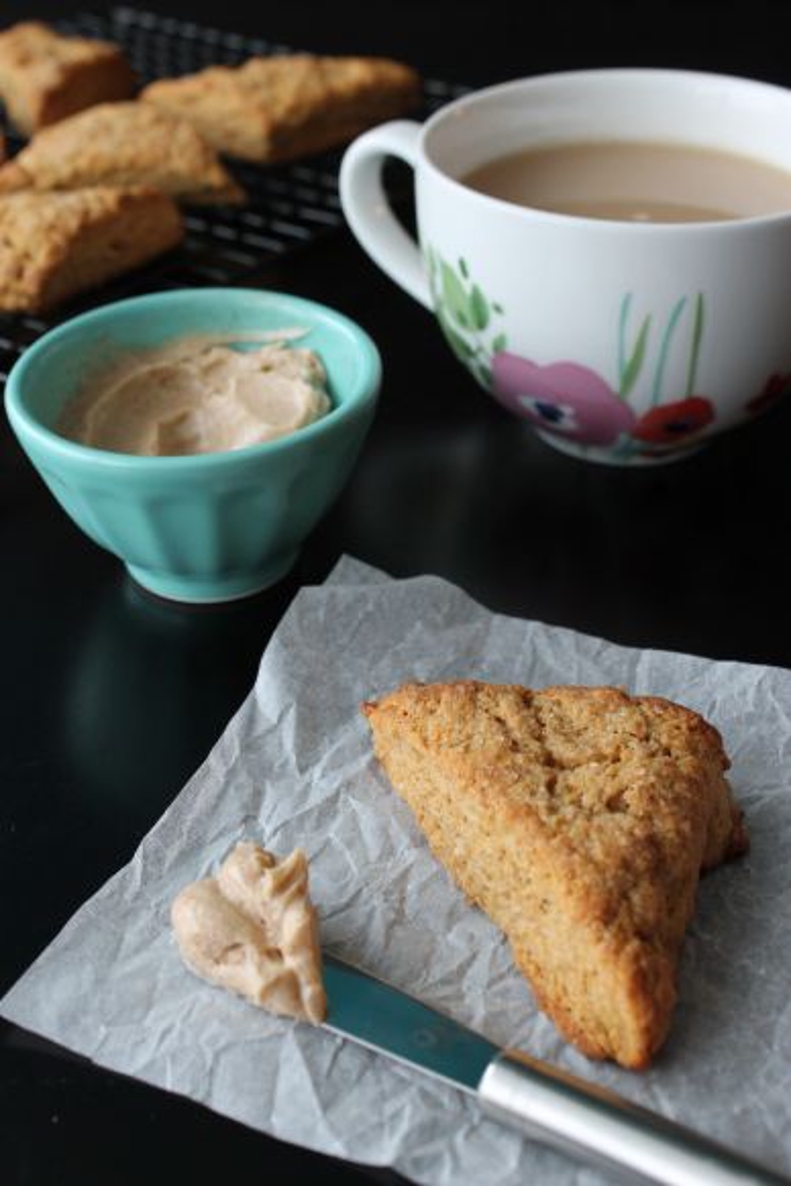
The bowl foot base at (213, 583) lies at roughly 55.7 centimetres from the camera.
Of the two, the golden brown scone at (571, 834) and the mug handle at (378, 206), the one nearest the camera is the golden brown scone.
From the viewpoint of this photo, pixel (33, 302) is 66.0 centimetres away.
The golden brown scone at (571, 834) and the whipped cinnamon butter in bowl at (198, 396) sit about 16.6 centimetres from each other.
